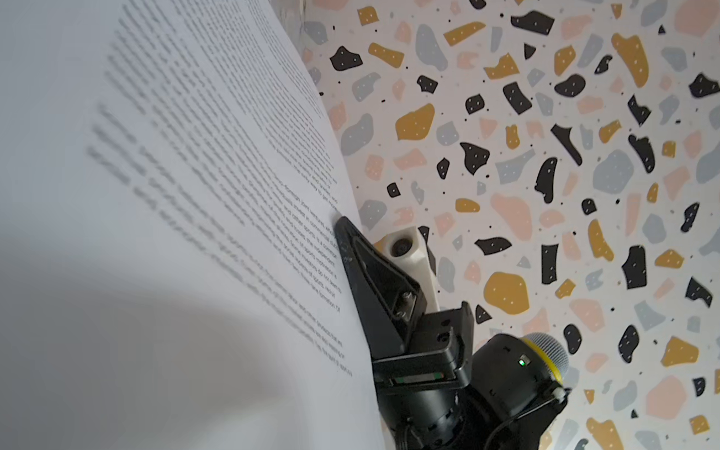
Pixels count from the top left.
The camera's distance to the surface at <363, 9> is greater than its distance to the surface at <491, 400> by 270mm.
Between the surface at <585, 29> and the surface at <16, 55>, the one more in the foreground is the surface at <16, 55>.
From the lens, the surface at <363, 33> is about 528mm away.
